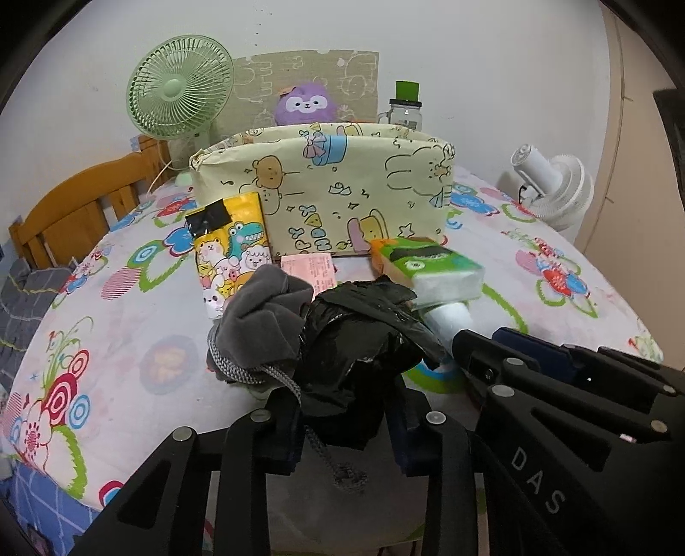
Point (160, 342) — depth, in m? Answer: 0.149
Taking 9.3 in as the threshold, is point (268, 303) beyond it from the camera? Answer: No
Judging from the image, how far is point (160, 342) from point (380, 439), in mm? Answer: 154
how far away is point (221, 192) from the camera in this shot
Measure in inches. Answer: 6.3
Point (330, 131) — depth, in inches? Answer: 10.4
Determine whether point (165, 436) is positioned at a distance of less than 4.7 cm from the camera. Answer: No
